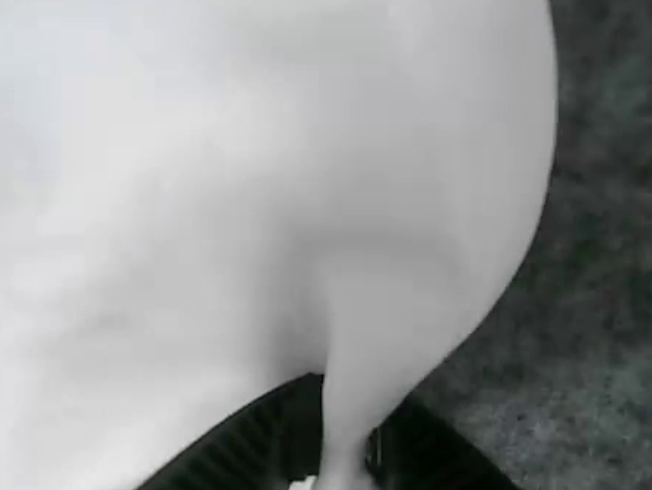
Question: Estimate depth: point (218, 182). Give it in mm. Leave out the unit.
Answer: 104

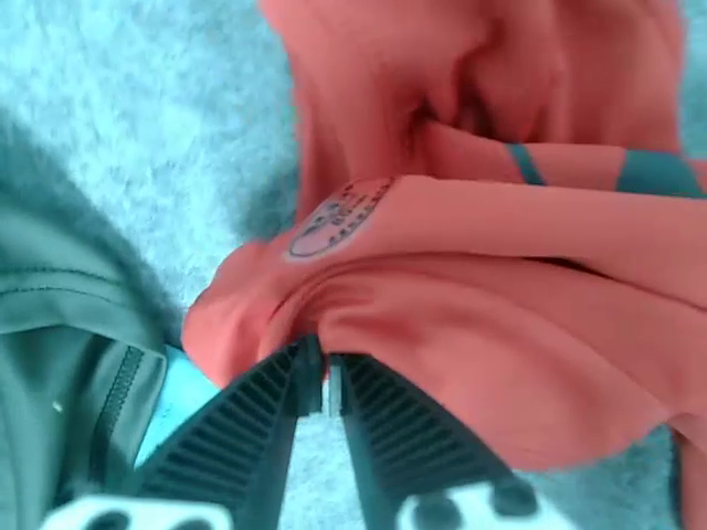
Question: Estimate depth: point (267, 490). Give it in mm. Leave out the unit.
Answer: 92

